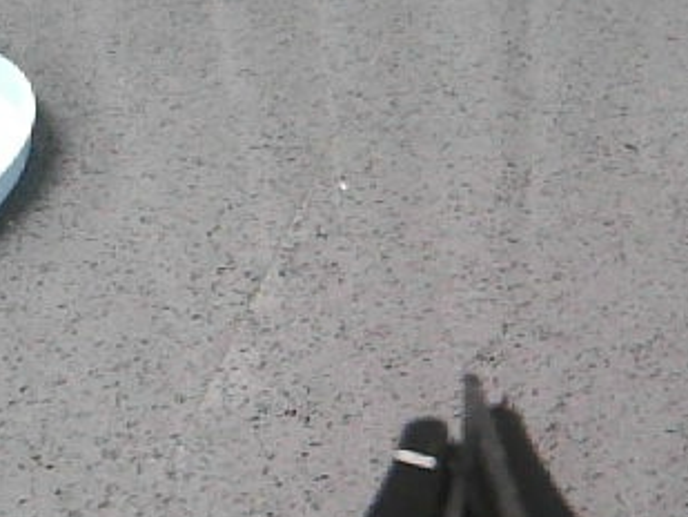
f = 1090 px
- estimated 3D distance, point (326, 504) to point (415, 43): 27cm
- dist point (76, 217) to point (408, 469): 35cm
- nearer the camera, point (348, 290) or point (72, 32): Point (348, 290)
